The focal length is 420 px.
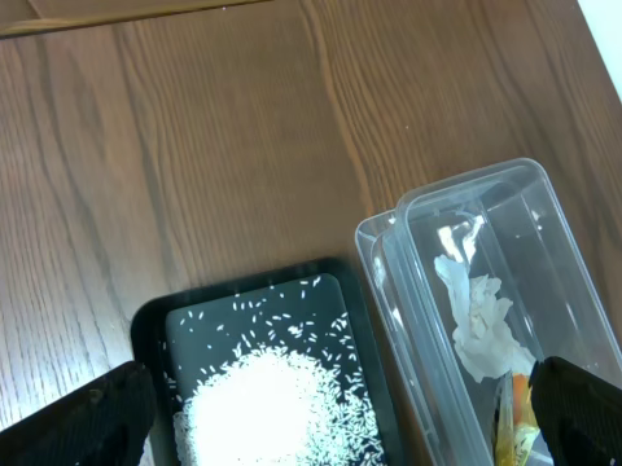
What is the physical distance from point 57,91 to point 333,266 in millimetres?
305

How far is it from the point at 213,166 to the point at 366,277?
0.180m

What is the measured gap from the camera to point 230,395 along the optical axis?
0.365 m

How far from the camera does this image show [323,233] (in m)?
0.408

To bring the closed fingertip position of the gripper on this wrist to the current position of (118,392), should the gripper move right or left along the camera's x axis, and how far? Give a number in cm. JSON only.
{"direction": "left", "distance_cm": 4.2}

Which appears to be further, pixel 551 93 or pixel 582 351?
pixel 551 93

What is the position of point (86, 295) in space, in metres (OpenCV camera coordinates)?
(-0.192, 0.054, 0.372)

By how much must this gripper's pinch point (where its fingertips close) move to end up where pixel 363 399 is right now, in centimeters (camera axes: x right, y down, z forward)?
(4.2, 11.6, 28.2)

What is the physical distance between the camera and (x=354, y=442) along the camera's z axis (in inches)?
14.48

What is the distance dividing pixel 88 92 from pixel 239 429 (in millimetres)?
338

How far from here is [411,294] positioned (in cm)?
36.5

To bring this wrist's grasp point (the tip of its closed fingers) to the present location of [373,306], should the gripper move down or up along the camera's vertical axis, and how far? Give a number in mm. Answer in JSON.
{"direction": "down", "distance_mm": 35}

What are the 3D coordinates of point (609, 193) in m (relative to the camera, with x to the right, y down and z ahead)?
(0.346, -0.046, 0.461)

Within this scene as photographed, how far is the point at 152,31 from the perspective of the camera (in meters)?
0.430

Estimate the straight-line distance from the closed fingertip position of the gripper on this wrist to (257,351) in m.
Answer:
0.294

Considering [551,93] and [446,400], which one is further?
[551,93]

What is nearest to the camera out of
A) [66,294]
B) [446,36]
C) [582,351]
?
[582,351]

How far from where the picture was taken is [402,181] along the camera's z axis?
1.409ft

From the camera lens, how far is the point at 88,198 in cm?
38.9

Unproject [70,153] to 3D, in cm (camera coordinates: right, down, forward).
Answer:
(-21.8, -7.3, 39.6)

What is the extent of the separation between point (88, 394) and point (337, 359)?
324 mm

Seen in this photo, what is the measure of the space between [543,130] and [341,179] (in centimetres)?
25.0

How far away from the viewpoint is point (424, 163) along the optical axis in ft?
1.433

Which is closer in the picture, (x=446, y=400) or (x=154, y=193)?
(x=446, y=400)

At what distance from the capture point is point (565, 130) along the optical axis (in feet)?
1.542

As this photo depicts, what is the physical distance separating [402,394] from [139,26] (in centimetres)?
43.9

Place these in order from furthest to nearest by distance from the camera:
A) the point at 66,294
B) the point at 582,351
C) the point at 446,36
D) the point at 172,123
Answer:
the point at 446,36
the point at 172,123
the point at 66,294
the point at 582,351
